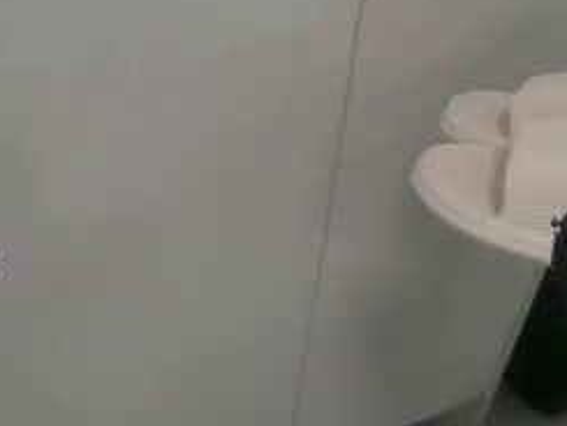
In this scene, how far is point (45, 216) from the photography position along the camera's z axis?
1.392ft

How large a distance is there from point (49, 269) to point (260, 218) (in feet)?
0.502

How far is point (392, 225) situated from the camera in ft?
2.018

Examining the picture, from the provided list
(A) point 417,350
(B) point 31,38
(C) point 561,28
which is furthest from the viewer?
(A) point 417,350

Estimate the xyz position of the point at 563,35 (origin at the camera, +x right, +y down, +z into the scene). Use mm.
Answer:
(208, -132, 598)

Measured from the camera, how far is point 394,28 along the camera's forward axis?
501 millimetres

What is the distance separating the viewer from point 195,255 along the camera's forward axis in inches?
20.26

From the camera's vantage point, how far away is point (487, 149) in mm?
428

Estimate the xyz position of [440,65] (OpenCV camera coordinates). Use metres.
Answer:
(0.107, -0.101, 0.543)

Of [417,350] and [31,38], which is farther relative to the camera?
[417,350]

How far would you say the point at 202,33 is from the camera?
421mm

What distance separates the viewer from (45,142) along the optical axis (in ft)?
1.311

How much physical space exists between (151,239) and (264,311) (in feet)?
0.476

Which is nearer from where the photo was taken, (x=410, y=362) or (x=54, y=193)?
(x=54, y=193)

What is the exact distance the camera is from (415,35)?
1.691 feet

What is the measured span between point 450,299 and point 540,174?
15.06 inches

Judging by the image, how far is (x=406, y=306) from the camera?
0.692m

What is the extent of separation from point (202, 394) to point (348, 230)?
180 mm

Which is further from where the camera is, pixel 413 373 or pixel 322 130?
pixel 413 373

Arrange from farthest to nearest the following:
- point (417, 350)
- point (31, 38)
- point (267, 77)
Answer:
1. point (417, 350)
2. point (267, 77)
3. point (31, 38)

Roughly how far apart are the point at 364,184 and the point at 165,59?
206mm

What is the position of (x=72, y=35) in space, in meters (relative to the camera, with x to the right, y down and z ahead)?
(-0.106, -0.089, 0.377)

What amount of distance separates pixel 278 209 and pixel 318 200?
3.3 cm
